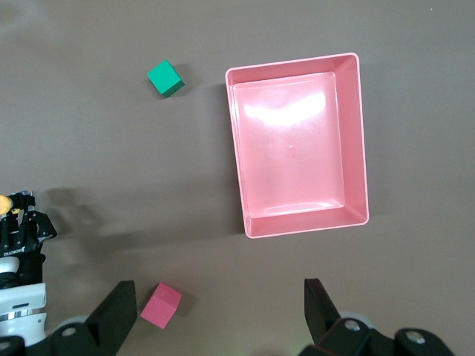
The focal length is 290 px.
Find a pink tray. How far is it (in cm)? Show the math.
Position in the image: (356, 133)
Edges: (290, 61), (312, 230)
Apparent size = √((312 − 290)² + (230 − 61)²) = 170 px
Physical size ≈ 32.9 cm
Depth = focal length × physical size / apparent size = 290 × 32.9 / 170 = 56.1 cm
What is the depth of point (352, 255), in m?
0.670
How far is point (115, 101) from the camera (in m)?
0.619
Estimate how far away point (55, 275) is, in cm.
68.2
